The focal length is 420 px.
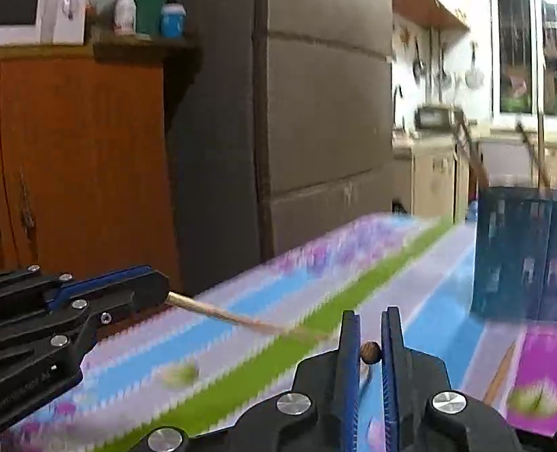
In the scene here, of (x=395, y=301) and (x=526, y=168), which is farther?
(x=526, y=168)

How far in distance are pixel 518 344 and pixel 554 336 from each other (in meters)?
0.042

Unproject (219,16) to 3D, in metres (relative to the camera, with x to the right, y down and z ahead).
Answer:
(-0.157, -0.482, 0.896)

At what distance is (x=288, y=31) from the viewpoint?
84.0cm

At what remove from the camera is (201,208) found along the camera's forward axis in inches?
41.53

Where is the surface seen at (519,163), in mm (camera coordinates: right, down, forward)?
(1644, -432, 2539)

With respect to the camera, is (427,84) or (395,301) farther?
(427,84)

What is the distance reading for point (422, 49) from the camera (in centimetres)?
294.5

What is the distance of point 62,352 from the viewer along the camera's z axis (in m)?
0.132

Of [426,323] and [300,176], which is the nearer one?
[426,323]

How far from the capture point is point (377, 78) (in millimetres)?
1138

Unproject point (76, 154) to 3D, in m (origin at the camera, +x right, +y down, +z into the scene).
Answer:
(-0.420, -0.138, 0.784)

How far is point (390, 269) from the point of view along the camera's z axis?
0.549 m

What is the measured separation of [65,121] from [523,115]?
330.3cm

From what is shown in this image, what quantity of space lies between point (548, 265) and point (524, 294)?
3.8 centimetres

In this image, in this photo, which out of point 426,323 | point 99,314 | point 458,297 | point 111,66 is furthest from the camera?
point 111,66

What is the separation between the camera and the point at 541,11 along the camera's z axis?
256.7cm

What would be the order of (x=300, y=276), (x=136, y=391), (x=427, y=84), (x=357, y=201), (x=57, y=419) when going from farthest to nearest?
(x=427, y=84)
(x=357, y=201)
(x=300, y=276)
(x=136, y=391)
(x=57, y=419)

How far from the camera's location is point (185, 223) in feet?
3.654

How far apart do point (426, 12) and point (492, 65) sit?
2.750ft

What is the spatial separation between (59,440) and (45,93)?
0.676 metres

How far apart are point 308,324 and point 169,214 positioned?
65.8cm

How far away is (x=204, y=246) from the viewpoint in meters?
1.076
